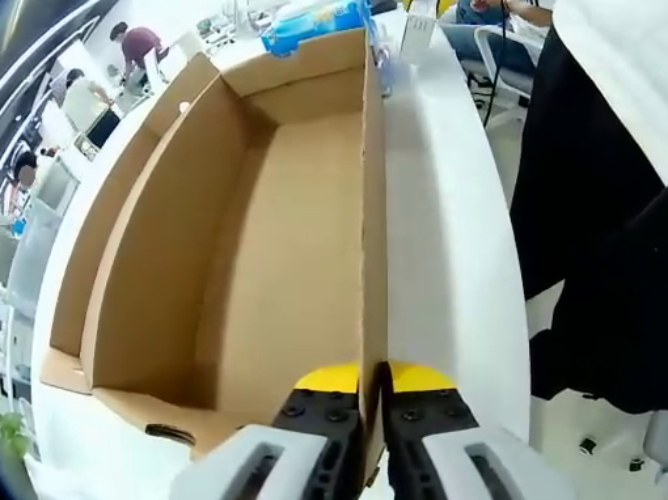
**How far into the scene is the point at column 177, row 293, counting from the camera (millimetres)? Reply in plain English.**
The depth of the point at column 177, row 293 is 184 millimetres.

**What's the camera depth reading for the point at column 288, row 412 (millimetres)? Reply in plain English.**
In camera coordinates, the point at column 288, row 412 has a depth of 68 millimetres.

**How much distance separates the camera from the point at column 235, row 182 (millimetres)? Reply in plain English.**
The point at column 235, row 182 appears at a camera distance of 259 millimetres.

**How far is the point at column 347, row 446 from where the picture was taken (millimetres)? Reply in plain English.**
Measured from the camera, the point at column 347, row 446 is 56 millimetres away.

